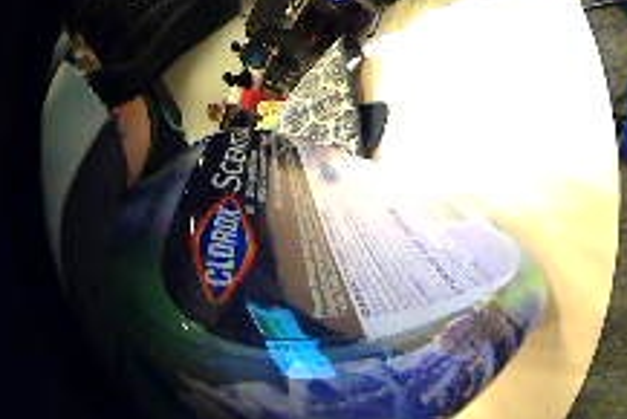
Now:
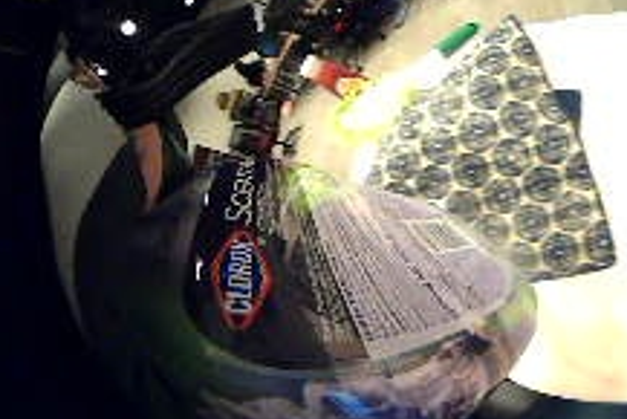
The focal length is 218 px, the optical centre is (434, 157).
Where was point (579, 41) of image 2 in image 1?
[407, 42]
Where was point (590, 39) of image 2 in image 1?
[417, 36]
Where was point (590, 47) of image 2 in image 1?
[414, 46]
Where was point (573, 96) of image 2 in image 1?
[380, 105]
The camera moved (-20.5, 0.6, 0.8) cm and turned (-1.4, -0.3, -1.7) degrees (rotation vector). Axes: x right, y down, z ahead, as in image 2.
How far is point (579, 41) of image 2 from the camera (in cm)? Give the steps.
Same point in image 1: (407, 42)
Lens distortion: too large to triangulate
Estimated depth ≈ 21.9 cm
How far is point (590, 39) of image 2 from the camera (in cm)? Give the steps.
Same point in image 1: (417, 36)
Lens distortion: too large to triangulate
Estimated depth ≈ 20.9 cm
